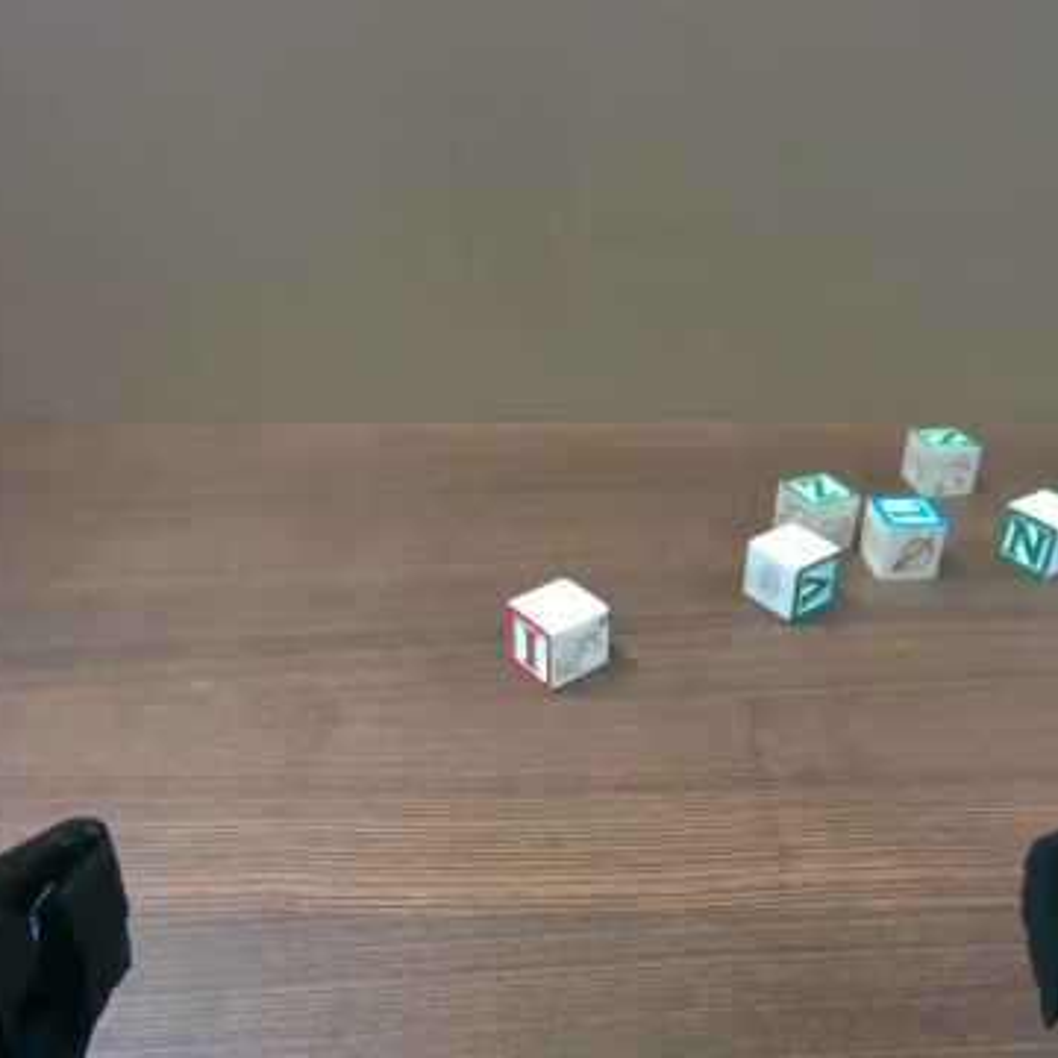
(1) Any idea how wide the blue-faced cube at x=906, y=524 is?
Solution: 38 mm
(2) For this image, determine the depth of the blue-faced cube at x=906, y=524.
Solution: 452 mm
